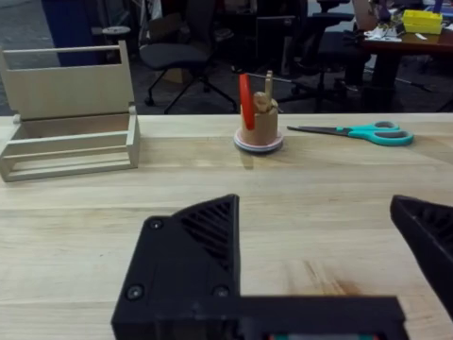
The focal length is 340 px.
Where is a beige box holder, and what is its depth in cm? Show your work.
Position in the image: (64, 124)
Opposite edges: (18, 113), (135, 108)
Size in pixels = √((135 - 18)² + (113 - 108)²) = 117 px
Physical size ≈ 17.9 cm
Distance = focal length × physical size / size in pixels = 340 × 17.9 / 117 = 52.0 cm
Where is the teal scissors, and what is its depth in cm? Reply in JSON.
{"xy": [382, 132], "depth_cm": 58.4}
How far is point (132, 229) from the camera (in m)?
0.411
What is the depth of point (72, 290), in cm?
34.1
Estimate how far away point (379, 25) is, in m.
1.530
